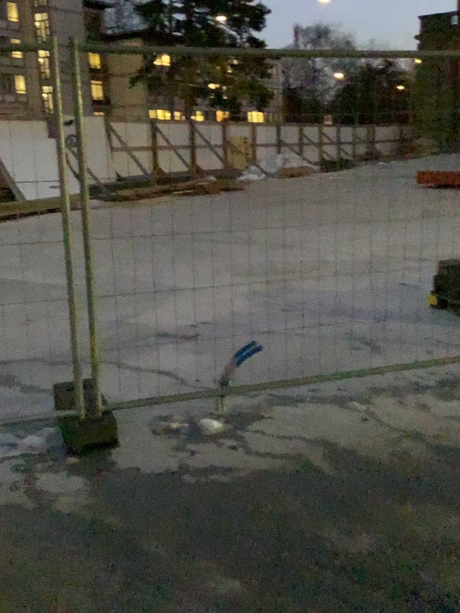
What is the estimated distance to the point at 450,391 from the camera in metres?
4.04

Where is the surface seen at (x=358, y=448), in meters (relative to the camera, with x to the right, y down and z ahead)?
(0.63, 0.70, 3.38)

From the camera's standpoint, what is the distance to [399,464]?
3210 mm

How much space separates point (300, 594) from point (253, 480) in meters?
0.77

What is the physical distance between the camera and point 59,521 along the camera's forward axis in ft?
9.06

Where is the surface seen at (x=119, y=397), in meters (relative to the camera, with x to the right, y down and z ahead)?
(-0.65, 0.54, 3.97)

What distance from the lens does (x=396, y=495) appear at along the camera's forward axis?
9.62 feet

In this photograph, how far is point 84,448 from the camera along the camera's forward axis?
11.0 ft

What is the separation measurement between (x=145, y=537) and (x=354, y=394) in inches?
70.9

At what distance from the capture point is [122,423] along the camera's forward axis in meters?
3.66

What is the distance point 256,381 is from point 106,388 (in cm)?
93

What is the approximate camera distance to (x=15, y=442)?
337 centimetres

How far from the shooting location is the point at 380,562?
250cm

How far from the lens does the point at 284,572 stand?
96.5 inches

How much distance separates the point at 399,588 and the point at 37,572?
1.27 meters

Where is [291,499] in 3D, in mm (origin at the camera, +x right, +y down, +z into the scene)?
(259, 822, 2917)
